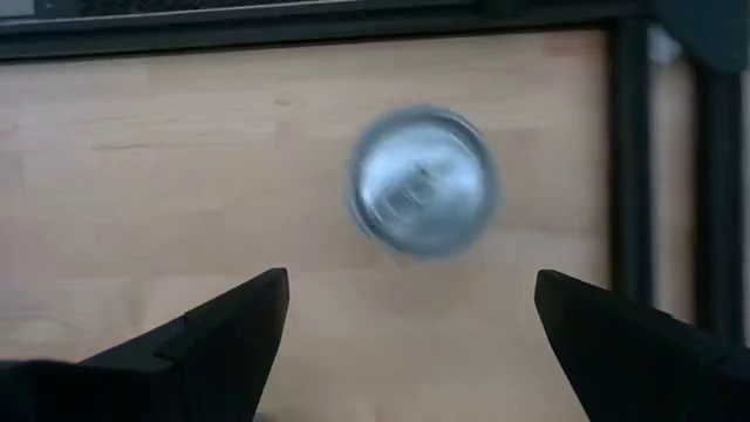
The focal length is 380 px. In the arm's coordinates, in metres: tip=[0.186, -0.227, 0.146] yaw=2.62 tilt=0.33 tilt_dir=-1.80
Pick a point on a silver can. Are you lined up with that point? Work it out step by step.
Silver can: pixel (423, 175)
Going straight down, the gripper lands at: (413, 259)
Offset right in the picture ≈ 0.004 m
Offset up in the picture ≈ 0.031 m
Picture right, in the arm's axes = (cos(yaw), sin(yaw)) = (cos(2.62), sin(2.62)) = (-0.867, 0.498)
Picture up, in the arm's axes = (-sin(yaw), cos(yaw)) = (-0.498, -0.867)
Move = offset right × picture right + offset up × picture up = 0.004 × (-0.867, 0.498) + 0.031 × (-0.498, -0.867) = (-0.019, -0.025) m
Goal = tip + move = (0.186, -0.227) + (-0.019, -0.025) = (0.167, -0.252) m
Distance to move = √((-0.019)² + (-0.025)²) = 0.031 m
Lined up (within 0.02 m)? 0.031 ≥ 0.02, so no
